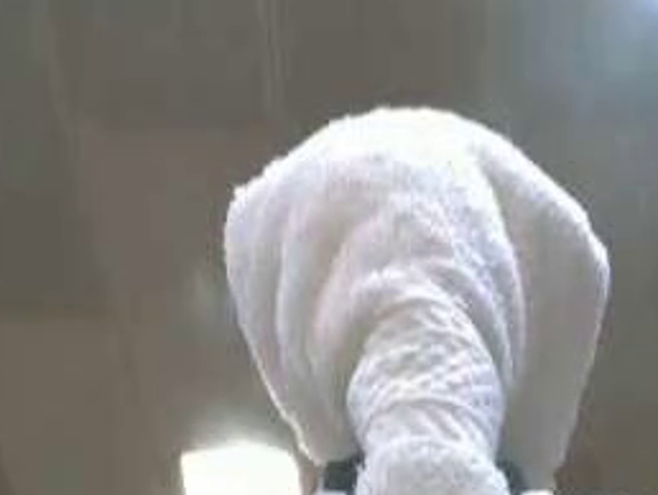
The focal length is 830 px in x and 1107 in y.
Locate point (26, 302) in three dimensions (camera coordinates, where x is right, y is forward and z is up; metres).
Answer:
(-0.481, 1.350, -0.064)

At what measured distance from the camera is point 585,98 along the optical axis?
3.541 feet

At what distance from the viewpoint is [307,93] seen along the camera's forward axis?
3.596 feet

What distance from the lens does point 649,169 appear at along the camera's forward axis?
114.1 cm

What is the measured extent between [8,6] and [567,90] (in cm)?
71.6

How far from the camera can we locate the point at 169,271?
129.5 cm

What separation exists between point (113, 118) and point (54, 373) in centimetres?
46.4

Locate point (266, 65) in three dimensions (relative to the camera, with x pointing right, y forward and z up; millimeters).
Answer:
(-81, 1072, 178)

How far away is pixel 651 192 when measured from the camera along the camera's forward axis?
1.165 metres

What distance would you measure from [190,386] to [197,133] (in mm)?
431

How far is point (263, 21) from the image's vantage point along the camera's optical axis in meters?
1.036

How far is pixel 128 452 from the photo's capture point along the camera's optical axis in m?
1.569

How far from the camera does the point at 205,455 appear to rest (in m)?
1.566

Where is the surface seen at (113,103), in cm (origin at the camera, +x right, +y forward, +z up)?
(-28.8, 111.9, 14.6)

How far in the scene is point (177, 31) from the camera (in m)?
1.052
